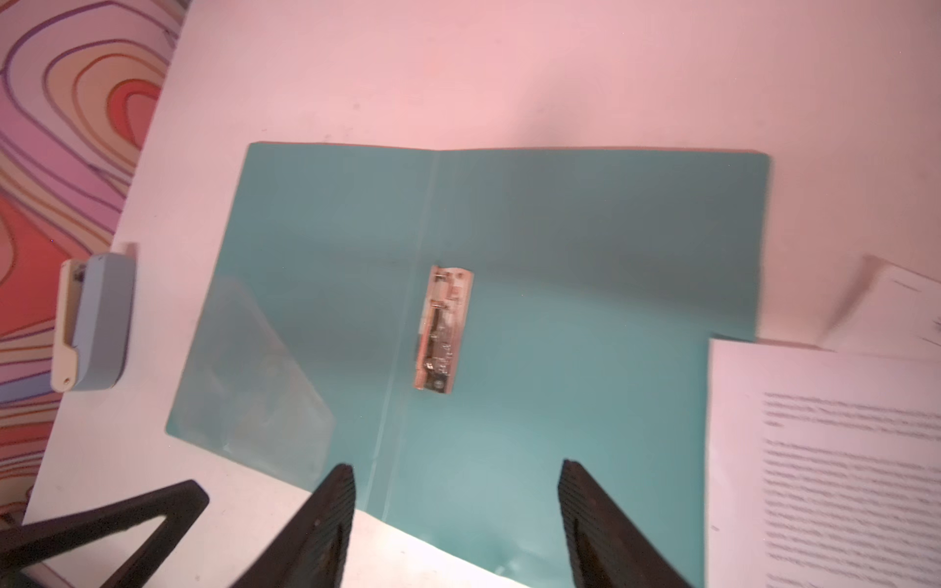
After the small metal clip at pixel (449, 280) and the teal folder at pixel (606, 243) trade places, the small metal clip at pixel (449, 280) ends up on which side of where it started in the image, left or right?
right
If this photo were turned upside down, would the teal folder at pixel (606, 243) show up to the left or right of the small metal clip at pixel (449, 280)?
left
